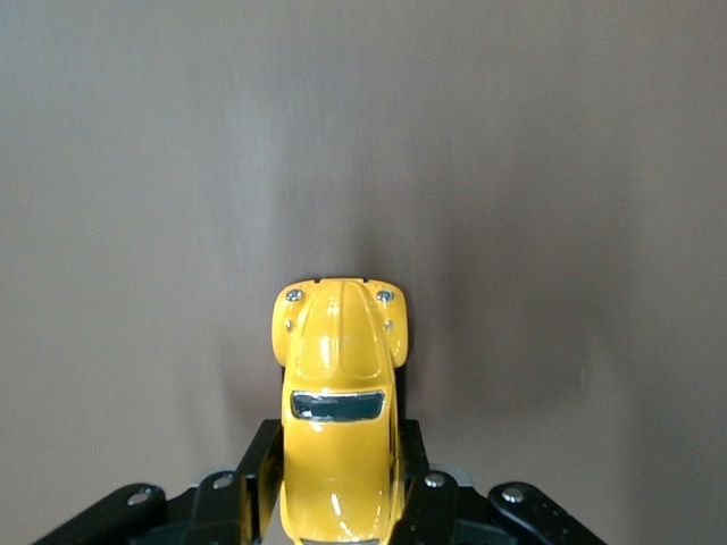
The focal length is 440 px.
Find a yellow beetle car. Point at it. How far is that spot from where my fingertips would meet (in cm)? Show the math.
Where the fingertips would meet: at (339, 443), depth ≈ 16.4 cm
Yellow beetle car: at (339, 328), depth ≈ 14.0 cm
Forward = object depth - fingertip depth = 14.0 - 16.4 = -2.4 cm
Right of the fingertips ≈ 0.1 cm
Down from the fingertips ≈ -4.6 cm
Straight-line distance = √(forward² + right² + down²) = √((-2.4)² + 0.1² + (-4.6)²) = 5.2 cm
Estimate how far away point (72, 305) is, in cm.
15.9
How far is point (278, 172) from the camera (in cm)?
15.3
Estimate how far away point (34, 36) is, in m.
0.150
